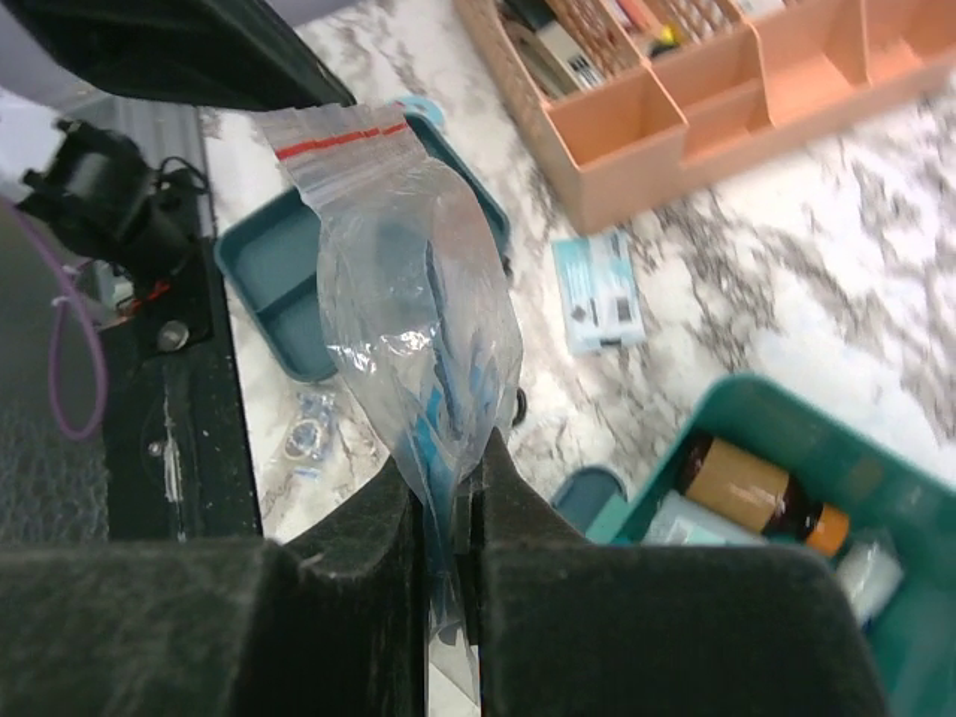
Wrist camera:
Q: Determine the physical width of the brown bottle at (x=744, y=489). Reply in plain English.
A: It measures about 0.040 meters.
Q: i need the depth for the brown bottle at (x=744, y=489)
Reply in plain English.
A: Depth: 0.355 meters.
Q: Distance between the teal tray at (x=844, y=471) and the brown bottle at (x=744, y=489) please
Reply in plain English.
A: About 0.057 meters apart.
